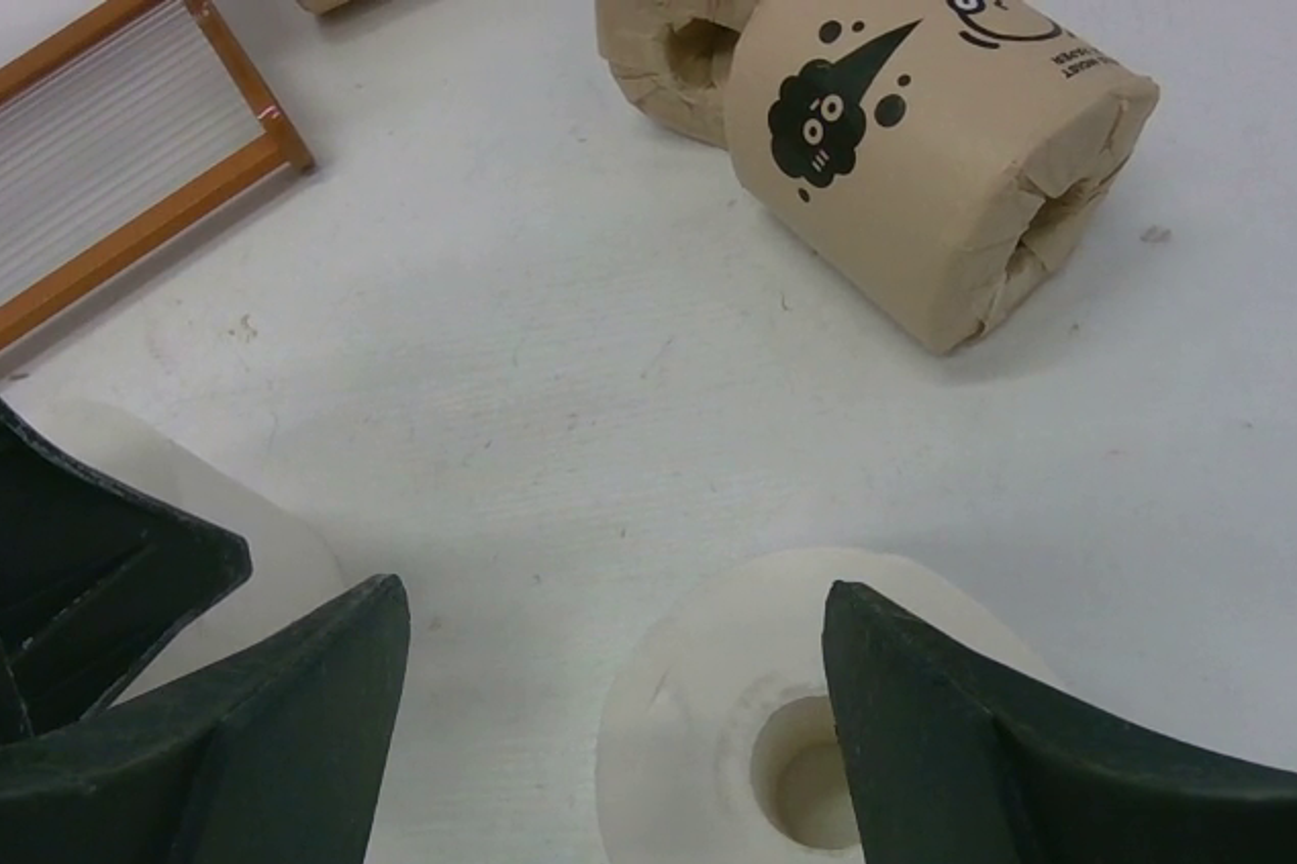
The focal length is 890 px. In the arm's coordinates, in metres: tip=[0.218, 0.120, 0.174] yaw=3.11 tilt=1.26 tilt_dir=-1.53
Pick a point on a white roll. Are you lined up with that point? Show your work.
White roll: pixel (689, 736)
Going straight down, the gripper lands at: (682, 676)
Error right in the image ≈ 0.001 m
Error up in the image ≈ -0.015 m
Image right, in the arm's axes = (cos(yaw), sin(yaw)) = (cos(3.11), sin(3.11)) = (-1.000, 0.032)
Image up, in the arm's axes = (-sin(yaw), cos(yaw)) = (-0.032, -1.000)
Move = error right × image right + error up × image up = 0.001 × (-1.000, 0.032) + (-0.015) × (-0.032, -1.000) = (-0.001, 0.015) m
Target = tip + move = (0.218, 0.120) + (-0.001, 0.015) = (0.217, 0.135) m
Length of the move = √((-0.001)² + 0.015²) = 0.015 m
Lined up (within 0.02 m)? 0.015 < 0.02, so yes
